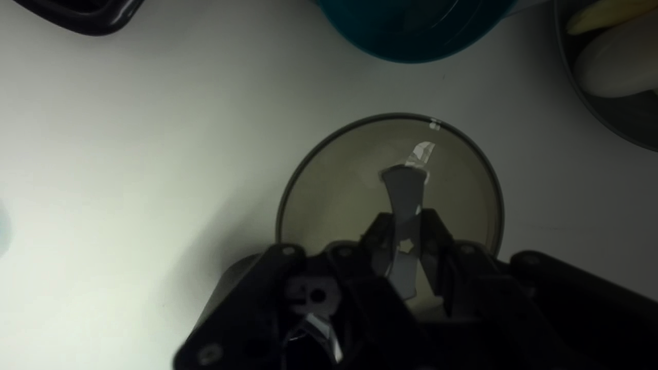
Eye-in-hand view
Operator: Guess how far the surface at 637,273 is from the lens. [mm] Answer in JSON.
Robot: {"answer_mm": 349}
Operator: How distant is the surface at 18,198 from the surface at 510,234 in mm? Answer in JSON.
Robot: {"answer_mm": 428}
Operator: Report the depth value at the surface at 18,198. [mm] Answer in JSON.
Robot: {"answer_mm": 324}
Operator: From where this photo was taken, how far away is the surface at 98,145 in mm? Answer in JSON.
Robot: {"answer_mm": 303}
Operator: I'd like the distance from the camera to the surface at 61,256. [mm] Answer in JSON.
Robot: {"answer_mm": 347}
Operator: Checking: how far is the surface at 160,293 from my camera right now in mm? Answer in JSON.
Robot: {"answer_mm": 363}
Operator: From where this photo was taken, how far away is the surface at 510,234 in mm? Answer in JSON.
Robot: {"answer_mm": 334}
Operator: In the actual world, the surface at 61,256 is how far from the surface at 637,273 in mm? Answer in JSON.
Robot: {"answer_mm": 531}
